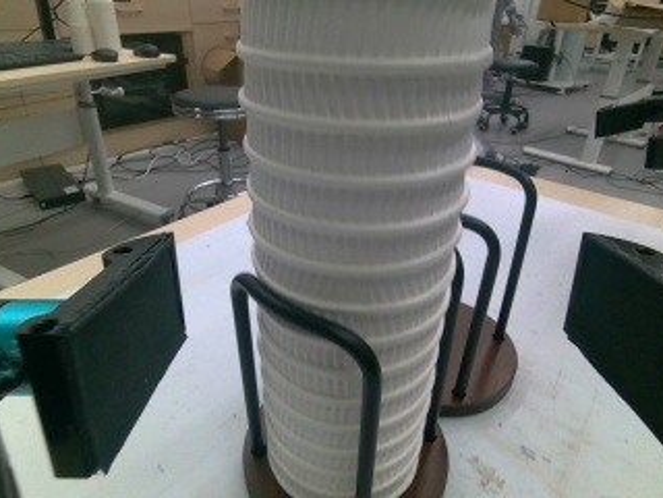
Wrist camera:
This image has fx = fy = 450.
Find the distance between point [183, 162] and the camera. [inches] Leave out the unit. 94.8
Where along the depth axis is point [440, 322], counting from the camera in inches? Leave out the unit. 7.1
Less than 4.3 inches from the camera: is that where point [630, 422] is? no
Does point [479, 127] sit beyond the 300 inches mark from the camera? no
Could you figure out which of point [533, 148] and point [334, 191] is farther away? point [533, 148]
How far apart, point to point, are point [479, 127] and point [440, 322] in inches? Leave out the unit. 125.8
